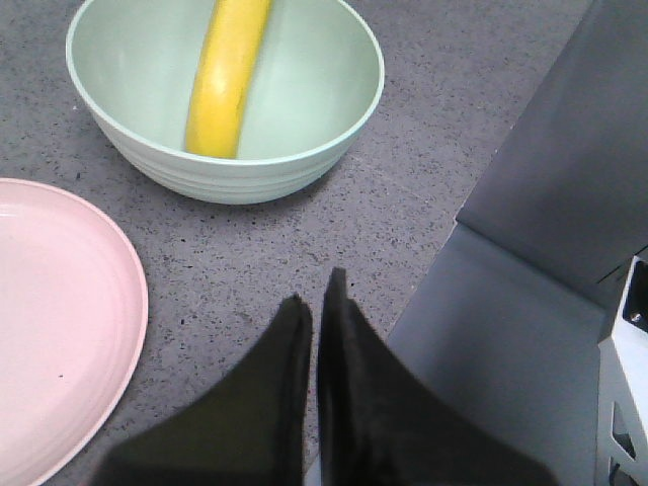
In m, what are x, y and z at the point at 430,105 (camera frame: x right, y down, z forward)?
(0.098, -0.106, 0.461)

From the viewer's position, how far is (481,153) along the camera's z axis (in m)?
0.438

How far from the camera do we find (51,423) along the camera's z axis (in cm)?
26.2

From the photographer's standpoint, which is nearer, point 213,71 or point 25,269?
point 25,269

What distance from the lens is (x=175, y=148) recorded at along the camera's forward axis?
1.203ft

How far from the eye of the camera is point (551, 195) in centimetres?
98.8

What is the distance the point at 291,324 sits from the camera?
102 millimetres

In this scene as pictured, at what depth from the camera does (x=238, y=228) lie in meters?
0.353

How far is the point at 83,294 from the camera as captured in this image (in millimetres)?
303

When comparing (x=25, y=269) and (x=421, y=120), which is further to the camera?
(x=421, y=120)

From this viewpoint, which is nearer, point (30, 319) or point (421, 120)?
point (30, 319)

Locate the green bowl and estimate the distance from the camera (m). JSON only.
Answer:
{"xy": [243, 177], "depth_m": 0.275}

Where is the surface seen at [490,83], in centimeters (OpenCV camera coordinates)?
(16.4, -13.5, 49.4)

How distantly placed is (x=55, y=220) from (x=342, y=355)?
0.949 ft

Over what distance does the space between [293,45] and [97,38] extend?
0.469 feet

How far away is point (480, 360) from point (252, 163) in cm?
84.3

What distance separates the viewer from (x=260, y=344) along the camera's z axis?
9.3 centimetres

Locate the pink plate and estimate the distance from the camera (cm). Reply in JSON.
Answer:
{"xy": [56, 324], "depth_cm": 29.2}

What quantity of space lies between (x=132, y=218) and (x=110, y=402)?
0.132m

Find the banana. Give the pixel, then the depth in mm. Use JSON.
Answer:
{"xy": [227, 76], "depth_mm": 352}
